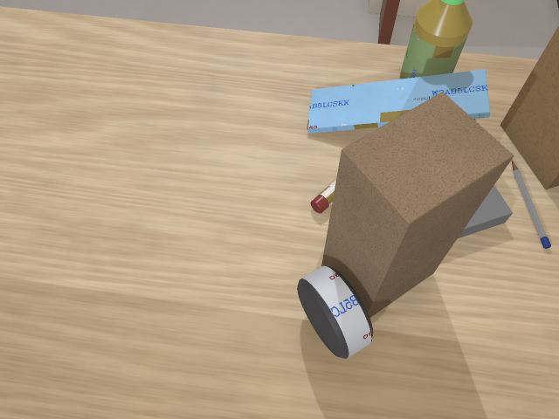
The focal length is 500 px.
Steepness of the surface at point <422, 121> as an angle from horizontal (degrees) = 0 deg
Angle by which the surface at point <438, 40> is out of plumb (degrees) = 1 deg
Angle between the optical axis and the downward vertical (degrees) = 30 deg
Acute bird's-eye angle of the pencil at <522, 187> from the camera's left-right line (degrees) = 84 deg
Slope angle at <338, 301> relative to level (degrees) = 6 deg
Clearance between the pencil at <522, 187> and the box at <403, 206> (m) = 0.129 metres
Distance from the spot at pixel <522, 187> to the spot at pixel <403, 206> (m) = 0.328 metres
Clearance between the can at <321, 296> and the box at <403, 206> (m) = 0.009 metres
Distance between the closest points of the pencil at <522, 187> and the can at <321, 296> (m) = 0.234 metres
